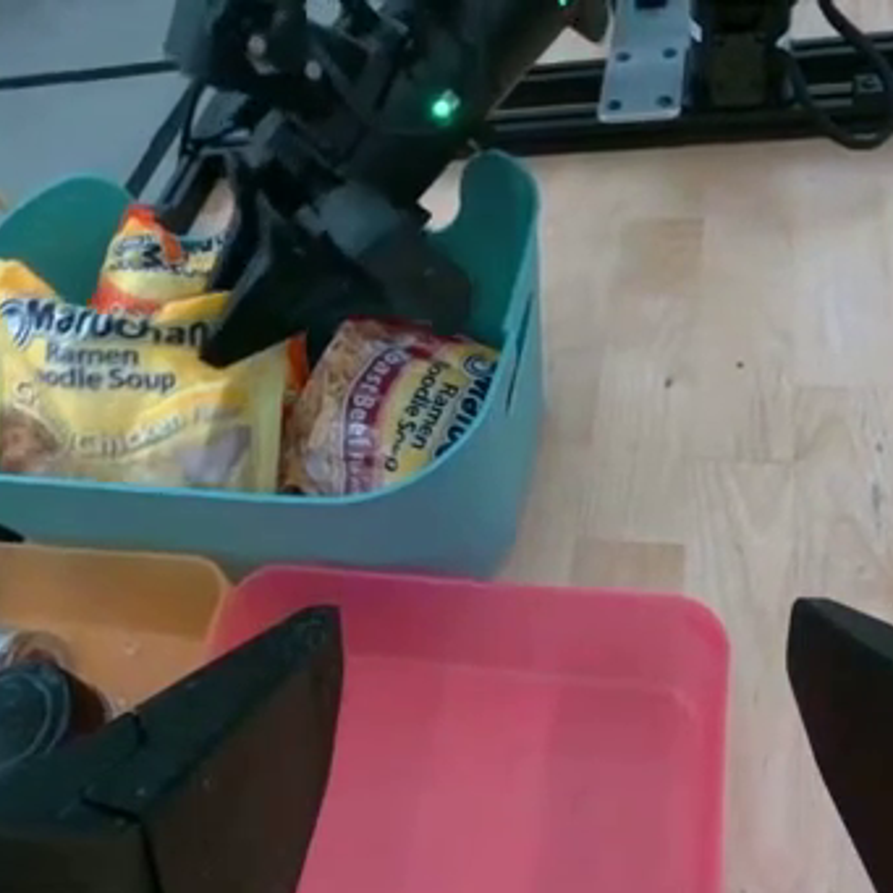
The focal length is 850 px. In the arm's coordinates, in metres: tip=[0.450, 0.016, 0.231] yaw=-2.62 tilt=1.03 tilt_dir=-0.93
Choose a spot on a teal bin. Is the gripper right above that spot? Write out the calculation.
Teal bin: pixel (451, 511)
Where the gripper would land: below the image
Gap right in the image: about -0.048 m
Gap up in the image: about 0.122 m
Image right, in the arm's axes = (cos(yaw), sin(yaw)) = (cos(-2.62), sin(-2.62)) = (-0.867, -0.498)
Image up, in the arm's axes = (-sin(yaw), cos(yaw)) = (0.498, -0.867)
Move = gap right * image right + gap up * image up = -0.048 * (-0.867, -0.498) + 0.122 * (0.498, -0.867) = (0.102, -0.082) m
Target = tip + move = (0.450, 0.016) + (0.102, -0.082) = (0.552, -0.066) m
Distance to move = sqrt(0.102^2 + (-0.082)^2) = 0.131 m
Lined up (within 0.02 m)? 0.131 >= 0.02, so no
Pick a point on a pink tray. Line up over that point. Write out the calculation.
Pink tray: pixel (501, 760)
Where the gripper would land: below the image
Gap right in the image: about -0.046 m
Gap up in the image: about 0.067 m
Image right, in the arm's axes = (cos(yaw), sin(yaw)) = (cos(-2.62), sin(-2.62)) = (-0.867, -0.498)
Image up, in the arm's axes = (-sin(yaw), cos(yaw)) = (0.498, -0.867)
Move = gap right * image right + gap up * image up = -0.046 * (-0.867, -0.498) + 0.067 * (0.498, -0.867) = (0.073, -0.035) m
Target = tip + move = (0.450, 0.016) + (0.073, -0.035) = (0.523, -0.019) m
Distance to move = sqrt(0.073^2 + (-0.035)^2) = 0.081 m
Lined up before moving (within 0.02 m)? 0.081 >= 0.02, so no
